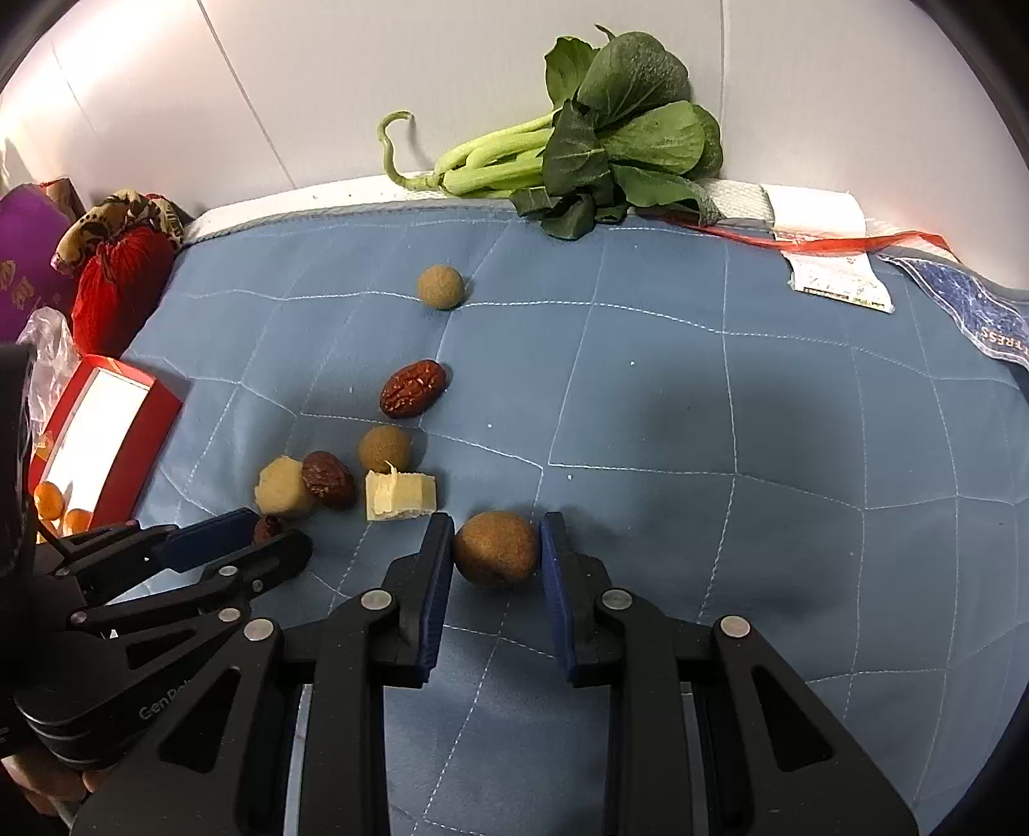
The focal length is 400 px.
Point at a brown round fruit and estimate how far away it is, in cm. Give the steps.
Location: (494, 546)
Edges: (496, 511), (496, 586)
Apparent span = 586 - 511 = 75 px
Real span: about 2.3 cm
Depth = focal length * real span / apparent span = 400 * 2.3 / 75 = 12.3 cm
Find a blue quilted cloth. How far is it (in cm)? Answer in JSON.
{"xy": [816, 468], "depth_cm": 11.3}
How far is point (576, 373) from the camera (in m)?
0.16
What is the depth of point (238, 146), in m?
0.28
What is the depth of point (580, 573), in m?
0.09
